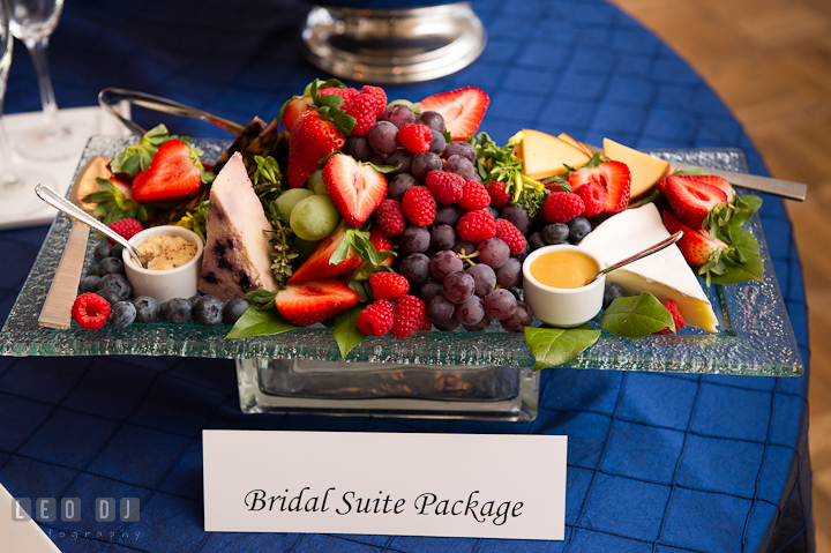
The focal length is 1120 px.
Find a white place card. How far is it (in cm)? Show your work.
Pixel: (387, 483)
Edge pixels: (207, 479), (563, 486)
Apparent size = sqrt((563 - 207)^2 + (486 - 479)^2) = 356 px
Actual size ≈ 21.7 cm
Distance from the camera = focal length * actual size / apparent size = 1120 * 21.7 / 356 = 68.3 cm
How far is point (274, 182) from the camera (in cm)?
75.3
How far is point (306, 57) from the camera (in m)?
1.091
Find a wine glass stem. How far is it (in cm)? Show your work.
Pixel: (44, 81)
Edge pixels: (36, 40), (53, 128)
Apparent size = sqrt((53 - 36)^2 + (128 - 40)^2) = 90 px
Actual size ≈ 7.7 cm
Distance from the camera = focal length * actual size / apparent size = 1120 * 7.7 / 90 = 95.8 cm
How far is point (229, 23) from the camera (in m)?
1.157
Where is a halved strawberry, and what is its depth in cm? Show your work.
Pixel: (314, 300)
Edge pixels: (277, 307), (357, 293)
Apparent size = sqrt((357 - 277)^2 + (307 - 293)^2) = 81 px
Actual size ≈ 5.1 cm
Distance from the camera = focal length * actual size / apparent size = 1120 * 5.1 / 81 = 70.5 cm
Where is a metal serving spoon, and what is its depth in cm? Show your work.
Pixel: (88, 221)
Edge pixels: (36, 186), (149, 261)
Apparent size = sqrt((149 - 36)^2 + (261 - 186)^2) = 136 px
Actual size ≈ 8.8 cm
Distance from the camera = focal length * actual size / apparent size = 1120 * 8.8 / 136 = 72.5 cm
